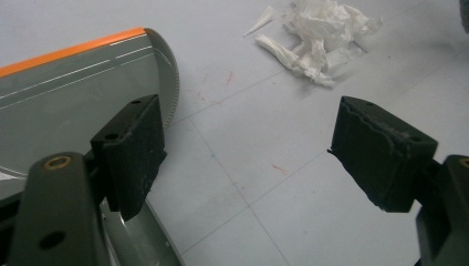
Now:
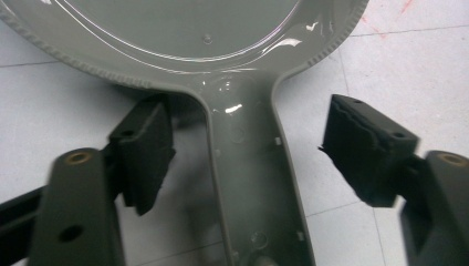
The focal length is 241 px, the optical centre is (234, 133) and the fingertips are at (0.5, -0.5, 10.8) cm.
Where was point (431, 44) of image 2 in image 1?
[254, 95]
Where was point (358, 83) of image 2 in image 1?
[213, 137]
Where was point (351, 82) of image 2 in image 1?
[207, 138]
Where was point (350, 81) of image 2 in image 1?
[206, 138]
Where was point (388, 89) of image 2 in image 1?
[235, 132]
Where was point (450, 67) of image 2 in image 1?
[272, 102]
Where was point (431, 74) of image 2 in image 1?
[261, 112]
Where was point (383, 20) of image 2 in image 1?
[216, 94]
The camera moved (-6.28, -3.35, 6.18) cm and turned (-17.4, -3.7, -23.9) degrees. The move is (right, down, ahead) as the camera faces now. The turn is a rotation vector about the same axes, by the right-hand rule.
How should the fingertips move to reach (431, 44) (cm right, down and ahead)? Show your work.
Match in image 1: (254, 95)
Lens distortion: small
With the camera's turn undone = (254, 95) rotated by (17.4, 3.7, 23.9) degrees = (303, 32)
Shift in x = 303 - 431 = -128 px
Pixels from centre = 303 - 234 = 69 px
Depth = (focal length × move right - pixels from centre × move ahead) / shift = (241 × (-6.28) - 69 × 6.18) / (-128) = (-1513.48 - 426.42) / (-128) = -1939.9 / (-128) = 15.2 cm
Right of the camera ≈ 12.6 cm
Down from the camera ≈ -5.6 cm
From the fingertips = (right, down, depth) - fingertips = (12.6, -5.6, 15.2) - (0.5, -0.5, 10.8) = (12.1, -5.1, 4.4) cm
If I closed now, would that point be between the fingertips? no
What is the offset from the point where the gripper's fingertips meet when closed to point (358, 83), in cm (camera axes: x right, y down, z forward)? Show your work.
Match in image 1: (213, 137)
Lens distortion: small
With the camera's turn undone = (213, 137) rotated by (17.4, 3.7, 23.9) degrees = (243, 58)
Shift in x = 243 - 358 = -115 px
Pixels from centre = 243 - 234 = 9 px
Depth = (focal length × move right - pixels from centre × move ahead) / shift = (241 × (-6.28) - 9 × 6.18) / (-115) = (-1513.48 - 55.62) / (-115) = -1569.1 / (-115) = 13.6 cm
Right of the camera = (x - centre x) × depth / focal length = (358 - 234) × 13.6 / 241 = 7.0 cm
Down from the camera = (y - centre y) × depth / focal length = (83 - 133) × 13.6 / 241 = -2.8 cm
From the fingertips = (right, down, depth) - fingertips = (7.0, -2.8, 13.6) - (0.5, -0.5, 10.8) = (6.5, -2.3, 2.8) cm
If I closed now, would that point be between the fingertips? no
